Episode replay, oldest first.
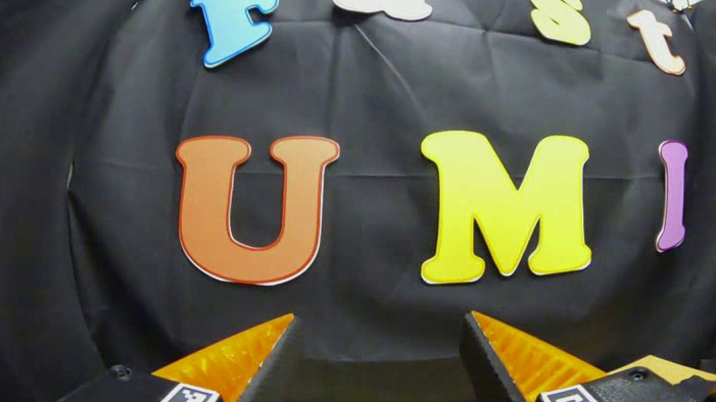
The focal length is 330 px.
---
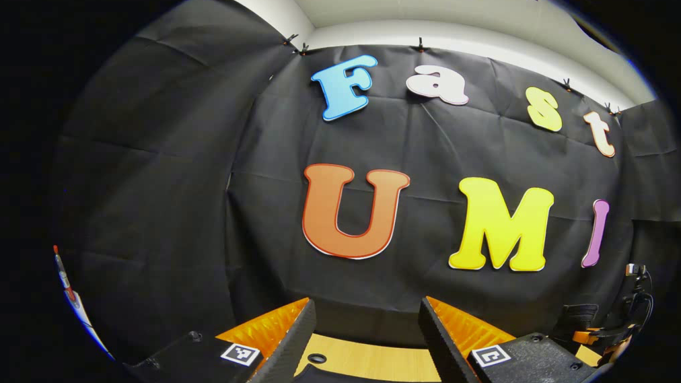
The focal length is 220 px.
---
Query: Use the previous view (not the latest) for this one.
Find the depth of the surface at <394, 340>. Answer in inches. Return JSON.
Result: {"estimate_in": 13.4}
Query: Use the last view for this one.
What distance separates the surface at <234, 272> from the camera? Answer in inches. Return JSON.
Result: {"estimate_in": 17.5}
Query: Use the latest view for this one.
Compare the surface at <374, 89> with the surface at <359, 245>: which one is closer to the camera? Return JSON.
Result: {"estimate": "surface at <359, 245>"}
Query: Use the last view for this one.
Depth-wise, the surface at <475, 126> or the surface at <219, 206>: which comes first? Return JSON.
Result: {"estimate": "surface at <475, 126>"}
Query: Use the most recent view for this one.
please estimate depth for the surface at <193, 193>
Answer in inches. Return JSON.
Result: {"estimate_in": 15.4}
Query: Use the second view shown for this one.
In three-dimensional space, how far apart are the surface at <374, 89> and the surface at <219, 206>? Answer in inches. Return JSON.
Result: {"estimate_in": 17.8}
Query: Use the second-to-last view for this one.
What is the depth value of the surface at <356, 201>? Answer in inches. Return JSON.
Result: {"estimate_in": 13.7}
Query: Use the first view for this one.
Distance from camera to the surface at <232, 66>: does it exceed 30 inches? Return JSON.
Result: {"estimate": false}
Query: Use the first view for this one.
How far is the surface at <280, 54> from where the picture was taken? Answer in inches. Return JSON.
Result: {"estimate_in": 14.6}
